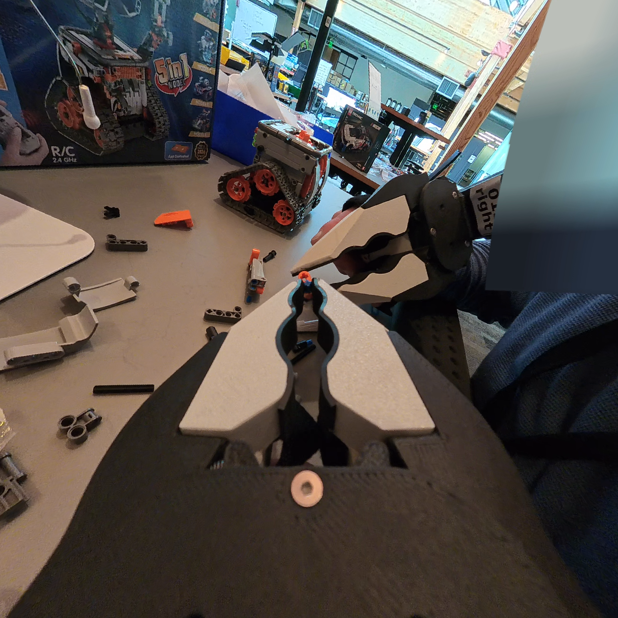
Operator: What's the range from the camera to the point at [522, 406] (inches)? Number only.
Robot: 9.0
Operator: Compute the depth of the point at [248, 89] in camera coordinates. Report lengths in inches. Number only.
Robot: 18.5
Operator: Which is closer to where the photo was taken from, the point at [503, 12] or the point at [205, 421]?
Robot: point at [205, 421]
Operator: Estimate depth: the point at [137, 88]. Report lengths in inches. Number only.
Robot: 12.6
Operator: closer one? the point at [232, 285] / the point at [293, 95]
Robot: point at [232, 285]
